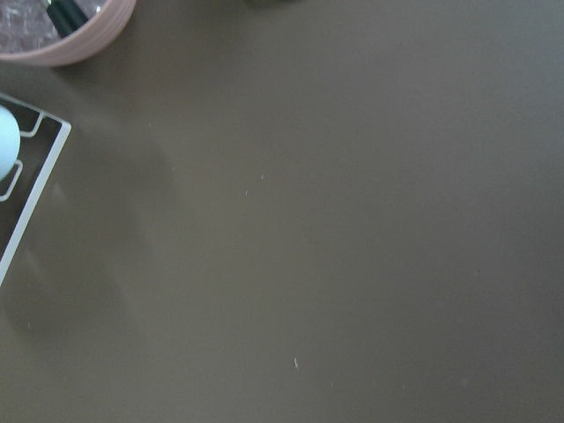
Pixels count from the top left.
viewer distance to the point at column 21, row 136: 0.415 metres
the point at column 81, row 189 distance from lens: 0.422 metres
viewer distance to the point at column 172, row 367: 0.416 metres
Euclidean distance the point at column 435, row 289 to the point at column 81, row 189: 0.373 metres
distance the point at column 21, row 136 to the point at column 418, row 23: 0.417 metres
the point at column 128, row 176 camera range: 0.420 metres
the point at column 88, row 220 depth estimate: 0.421 metres
